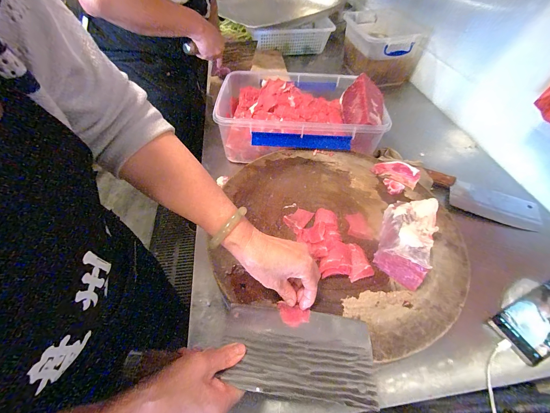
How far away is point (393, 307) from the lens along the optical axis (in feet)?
1.179

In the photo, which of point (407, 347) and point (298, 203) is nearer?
point (407, 347)

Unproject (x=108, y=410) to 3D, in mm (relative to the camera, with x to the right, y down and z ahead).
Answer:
(-148, 181, 223)

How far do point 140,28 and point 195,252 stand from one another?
0.472 meters

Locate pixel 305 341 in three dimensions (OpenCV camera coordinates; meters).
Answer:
(0.038, 0.171, 0.319)

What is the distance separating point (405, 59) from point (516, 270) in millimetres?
792

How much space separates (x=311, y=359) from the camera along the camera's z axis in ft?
0.998

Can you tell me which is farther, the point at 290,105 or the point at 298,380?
the point at 290,105

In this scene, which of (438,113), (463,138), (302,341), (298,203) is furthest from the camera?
(438,113)

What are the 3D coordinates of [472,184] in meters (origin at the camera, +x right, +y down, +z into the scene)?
(0.493, -0.054, 0.628)

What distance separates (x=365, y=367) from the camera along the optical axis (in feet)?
0.989

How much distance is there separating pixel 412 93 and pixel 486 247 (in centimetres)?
64.7

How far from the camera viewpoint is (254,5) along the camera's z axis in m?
1.197

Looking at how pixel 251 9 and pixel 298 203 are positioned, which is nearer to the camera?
pixel 298 203

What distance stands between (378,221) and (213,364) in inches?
13.90

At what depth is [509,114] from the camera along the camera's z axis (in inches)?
28.30

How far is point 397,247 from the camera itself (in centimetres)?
38.2

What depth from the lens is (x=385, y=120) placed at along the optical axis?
1.944 feet

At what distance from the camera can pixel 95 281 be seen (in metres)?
0.211

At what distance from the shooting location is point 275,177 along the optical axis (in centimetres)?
53.5

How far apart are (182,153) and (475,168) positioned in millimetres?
739

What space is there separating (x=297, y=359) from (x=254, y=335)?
0.060m

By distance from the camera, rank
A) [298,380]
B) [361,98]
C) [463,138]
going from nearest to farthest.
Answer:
[298,380]
[361,98]
[463,138]
